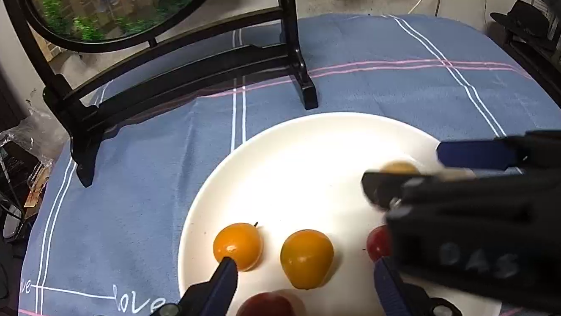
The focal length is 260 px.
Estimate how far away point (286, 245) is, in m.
0.173
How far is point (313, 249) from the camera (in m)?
0.168
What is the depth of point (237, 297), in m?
0.184
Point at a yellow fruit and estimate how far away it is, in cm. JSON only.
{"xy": [305, 256], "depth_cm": 16.6}
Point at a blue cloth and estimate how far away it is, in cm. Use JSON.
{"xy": [104, 244], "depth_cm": 21.8}
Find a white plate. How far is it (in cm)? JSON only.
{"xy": [294, 177], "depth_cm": 23.5}
